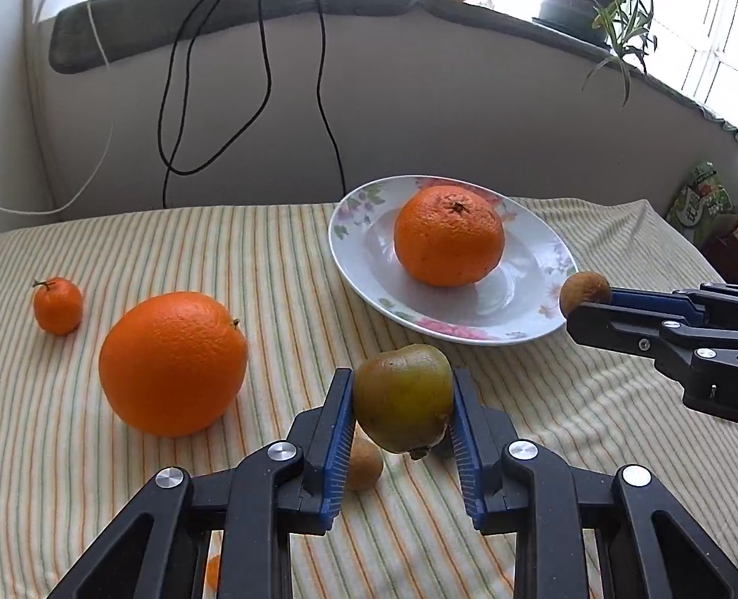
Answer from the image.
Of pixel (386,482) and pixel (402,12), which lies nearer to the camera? pixel (386,482)
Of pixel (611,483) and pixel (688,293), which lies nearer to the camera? pixel (611,483)
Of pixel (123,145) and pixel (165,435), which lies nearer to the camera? pixel (165,435)
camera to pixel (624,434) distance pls approximately 7.3 in
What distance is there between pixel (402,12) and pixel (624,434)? approximately 17.5 in
